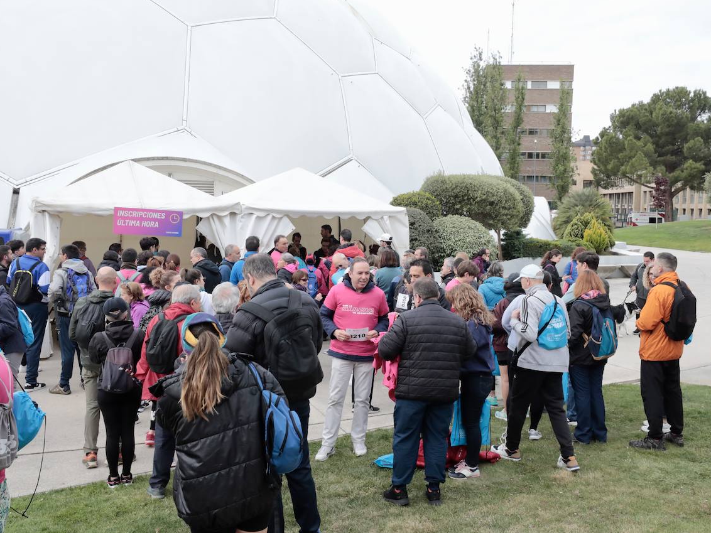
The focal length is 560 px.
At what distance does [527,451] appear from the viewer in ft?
17.8

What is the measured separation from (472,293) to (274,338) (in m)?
1.92

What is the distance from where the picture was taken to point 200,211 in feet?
33.0

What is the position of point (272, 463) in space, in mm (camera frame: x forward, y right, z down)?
(2703, -399, 945)

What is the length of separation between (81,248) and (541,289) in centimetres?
679

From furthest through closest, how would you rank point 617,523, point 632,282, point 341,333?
point 632,282
point 341,333
point 617,523

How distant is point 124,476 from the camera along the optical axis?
4.66 m

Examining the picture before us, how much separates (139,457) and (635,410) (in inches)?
217

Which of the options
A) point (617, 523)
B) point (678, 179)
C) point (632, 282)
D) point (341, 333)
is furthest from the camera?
point (678, 179)

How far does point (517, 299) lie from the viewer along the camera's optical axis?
5.05 metres

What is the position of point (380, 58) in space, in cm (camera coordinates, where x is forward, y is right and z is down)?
(1805, 81, -673)

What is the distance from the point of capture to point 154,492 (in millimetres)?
4406

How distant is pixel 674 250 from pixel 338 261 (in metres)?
31.0

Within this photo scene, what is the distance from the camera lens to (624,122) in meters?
55.6

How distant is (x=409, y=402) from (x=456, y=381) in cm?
40

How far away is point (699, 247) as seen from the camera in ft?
108

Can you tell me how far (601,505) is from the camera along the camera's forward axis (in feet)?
14.3

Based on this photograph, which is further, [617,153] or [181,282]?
[617,153]

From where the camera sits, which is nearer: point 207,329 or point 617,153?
point 207,329

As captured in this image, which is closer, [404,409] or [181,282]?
[404,409]

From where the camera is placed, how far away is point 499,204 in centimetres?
1656

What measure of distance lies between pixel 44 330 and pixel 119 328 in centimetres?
410

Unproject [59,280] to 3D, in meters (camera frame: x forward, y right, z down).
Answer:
(7.06, -3.68, 0.18)
